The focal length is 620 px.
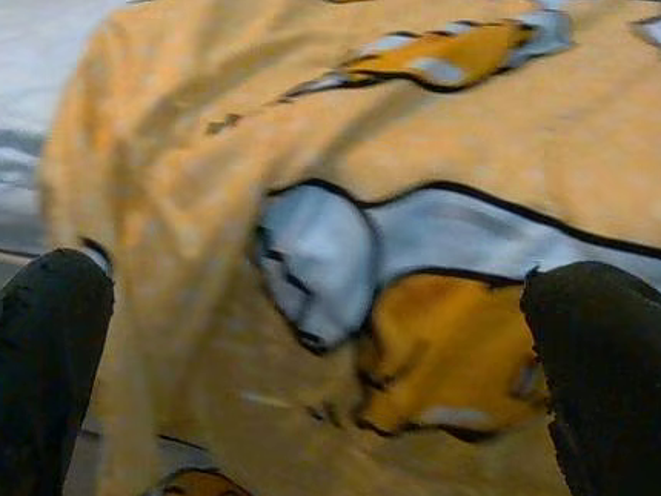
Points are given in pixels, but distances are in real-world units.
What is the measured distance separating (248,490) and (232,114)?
12.58 inches

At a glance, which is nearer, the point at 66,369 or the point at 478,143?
the point at 66,369

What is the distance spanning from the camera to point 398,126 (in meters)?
0.414

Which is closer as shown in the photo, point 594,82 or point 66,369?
point 66,369

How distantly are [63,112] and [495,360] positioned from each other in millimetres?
334

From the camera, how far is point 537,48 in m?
0.490

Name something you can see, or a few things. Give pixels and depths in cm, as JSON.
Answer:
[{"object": "hanging blanket", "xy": [398, 224], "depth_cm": 39.2}]

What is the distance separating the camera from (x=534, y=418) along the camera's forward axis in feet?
1.309

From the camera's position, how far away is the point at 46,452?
0.229ft

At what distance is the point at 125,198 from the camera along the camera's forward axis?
0.415 metres

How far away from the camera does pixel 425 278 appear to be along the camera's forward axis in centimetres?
39.3

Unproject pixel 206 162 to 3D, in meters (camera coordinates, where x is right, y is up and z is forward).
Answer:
(-0.082, 0.056, 0.407)

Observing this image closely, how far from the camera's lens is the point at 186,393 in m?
0.472

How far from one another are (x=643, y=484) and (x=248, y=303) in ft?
1.184

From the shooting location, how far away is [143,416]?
1.445 feet

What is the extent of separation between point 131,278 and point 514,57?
32.1 centimetres

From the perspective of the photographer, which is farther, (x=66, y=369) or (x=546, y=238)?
(x=546, y=238)

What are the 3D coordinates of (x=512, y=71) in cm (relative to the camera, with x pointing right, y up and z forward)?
(13.0, 12.8, 46.5)
